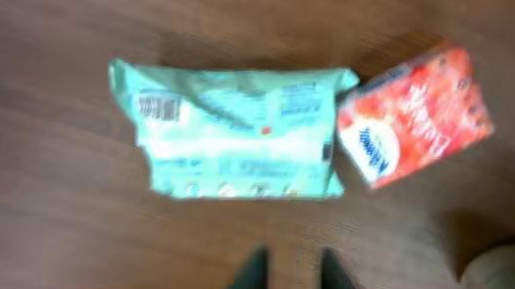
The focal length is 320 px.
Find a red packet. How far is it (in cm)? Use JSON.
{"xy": [415, 114], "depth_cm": 16.6}
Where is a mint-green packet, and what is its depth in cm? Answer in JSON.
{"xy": [236, 128], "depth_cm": 16.1}
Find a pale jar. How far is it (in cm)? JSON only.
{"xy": [509, 284], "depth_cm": 20.8}
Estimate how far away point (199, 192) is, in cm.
17.5
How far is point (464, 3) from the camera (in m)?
0.17
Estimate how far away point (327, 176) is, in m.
0.17
